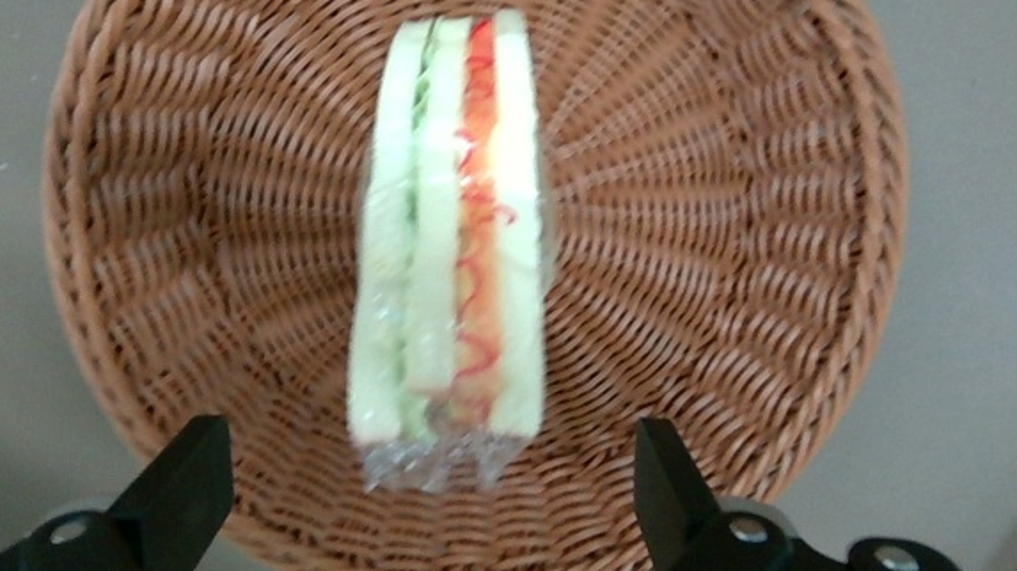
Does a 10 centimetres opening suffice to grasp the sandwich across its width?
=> Yep.
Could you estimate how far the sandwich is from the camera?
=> About 19 centimetres.
